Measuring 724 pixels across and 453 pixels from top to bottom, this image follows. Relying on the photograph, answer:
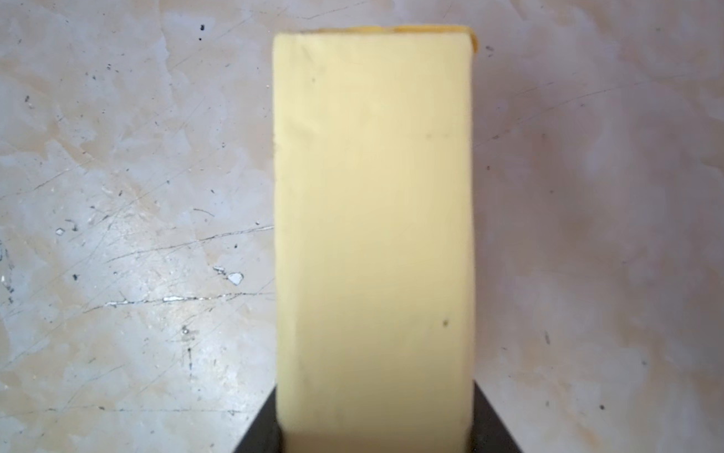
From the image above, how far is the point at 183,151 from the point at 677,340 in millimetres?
284

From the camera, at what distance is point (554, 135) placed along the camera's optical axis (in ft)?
0.64

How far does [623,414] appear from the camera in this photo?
0.21 meters

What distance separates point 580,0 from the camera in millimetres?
187

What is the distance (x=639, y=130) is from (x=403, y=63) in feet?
0.63

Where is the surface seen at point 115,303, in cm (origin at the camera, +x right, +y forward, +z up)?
(-12.5, 19.6, -3.5)

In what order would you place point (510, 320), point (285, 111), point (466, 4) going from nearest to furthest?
point (285, 111) < point (466, 4) < point (510, 320)

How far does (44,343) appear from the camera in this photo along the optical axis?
0.20m

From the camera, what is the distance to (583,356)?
0.21m

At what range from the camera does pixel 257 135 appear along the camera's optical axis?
0.19 meters

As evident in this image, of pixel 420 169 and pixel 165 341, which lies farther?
pixel 165 341

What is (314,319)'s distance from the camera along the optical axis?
78 millimetres

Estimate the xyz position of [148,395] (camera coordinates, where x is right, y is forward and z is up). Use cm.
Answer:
(-10.9, 20.2, -8.0)

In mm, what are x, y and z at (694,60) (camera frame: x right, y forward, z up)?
(183, 193, 85)

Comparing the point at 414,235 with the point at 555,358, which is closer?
the point at 414,235

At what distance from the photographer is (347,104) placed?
7.3 centimetres

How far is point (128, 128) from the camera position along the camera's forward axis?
18.6 cm

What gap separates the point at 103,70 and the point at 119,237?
0.08 meters

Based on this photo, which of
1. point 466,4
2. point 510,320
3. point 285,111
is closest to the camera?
point 285,111

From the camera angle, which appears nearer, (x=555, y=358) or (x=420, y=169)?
(x=420, y=169)

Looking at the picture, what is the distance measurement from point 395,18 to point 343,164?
0.14 meters

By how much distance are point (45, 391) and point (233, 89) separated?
0.17 meters

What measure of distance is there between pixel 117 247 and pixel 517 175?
0.21 meters
